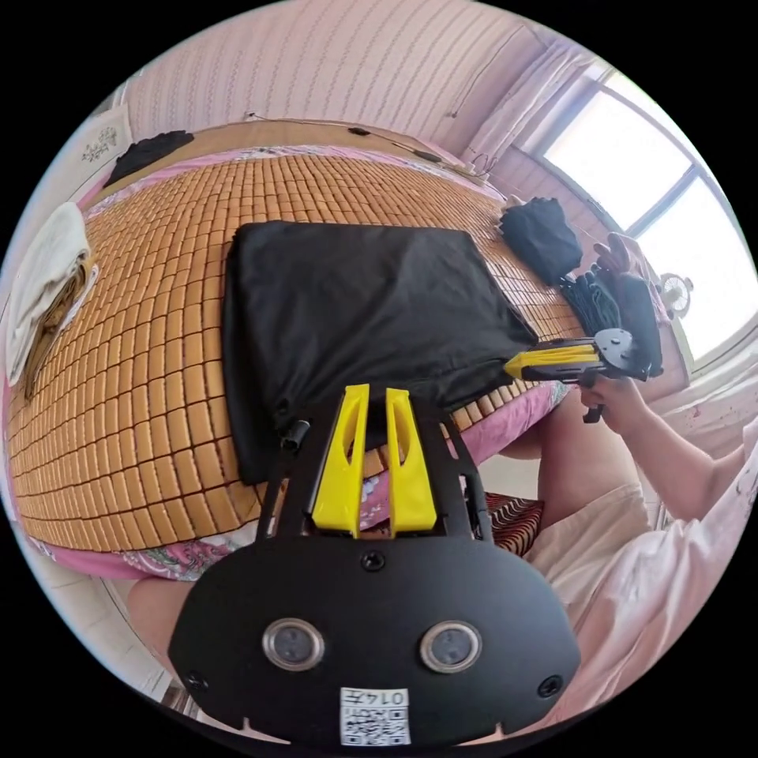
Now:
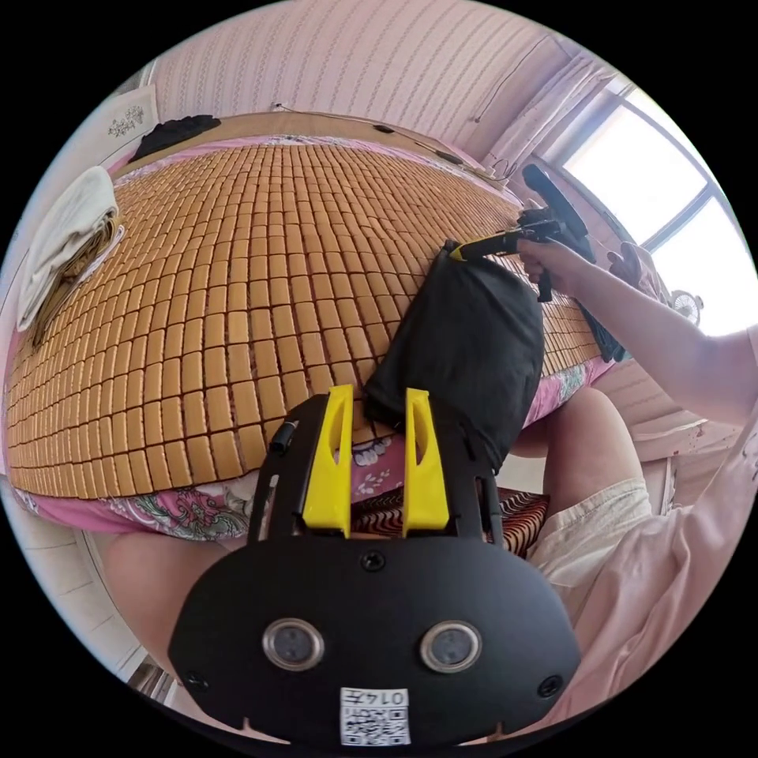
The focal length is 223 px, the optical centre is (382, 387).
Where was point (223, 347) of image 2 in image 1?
[205, 402]
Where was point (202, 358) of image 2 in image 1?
[187, 417]
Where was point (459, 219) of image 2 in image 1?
[439, 223]
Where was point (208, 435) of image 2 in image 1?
[203, 492]
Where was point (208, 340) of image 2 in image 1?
[190, 394]
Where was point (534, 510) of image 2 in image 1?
[528, 518]
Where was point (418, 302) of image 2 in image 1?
moved
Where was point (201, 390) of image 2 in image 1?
[190, 447]
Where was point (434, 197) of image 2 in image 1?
[412, 202]
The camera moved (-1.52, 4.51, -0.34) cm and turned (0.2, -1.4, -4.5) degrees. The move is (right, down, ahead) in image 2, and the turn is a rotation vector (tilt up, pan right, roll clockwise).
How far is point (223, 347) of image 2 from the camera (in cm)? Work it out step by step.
Same point in image 1: (205, 402)
Lens distortion: too large to triangulate
Depth ~ 20.7 cm
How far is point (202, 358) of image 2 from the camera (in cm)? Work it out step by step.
Same point in image 1: (187, 417)
Lens distortion: too large to triangulate
Depth ~ 19.6 cm
